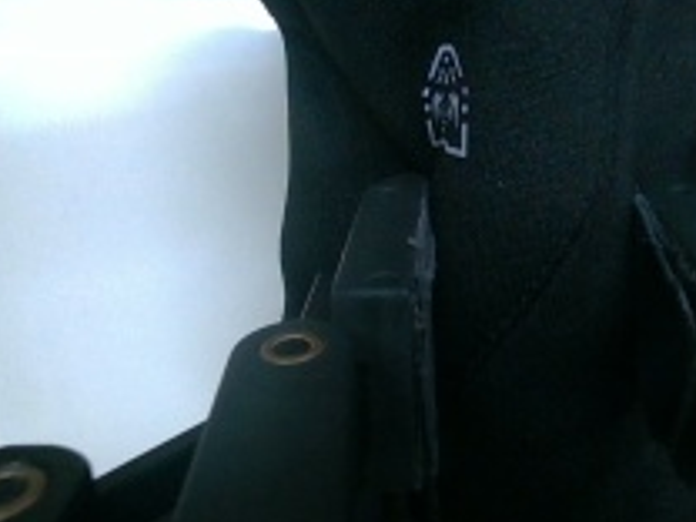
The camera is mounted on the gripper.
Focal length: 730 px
The glove seen at (523, 18) is it farther from camera than the point at (38, 473)?
Answer: yep
What's the camera depth reading for the point at (68, 145) in inches?
Answer: 7.2 inches
How much further away from here is the point at (466, 376) than the point at (239, 429) in inches?
Answer: 1.1 inches
How much deeper does the point at (209, 185) sit in the image than the point at (610, 242) in inches?
Answer: 3.7 inches
How far into the scene is the point at (379, 165), counting from the camera in inches?
Answer: 4.2 inches
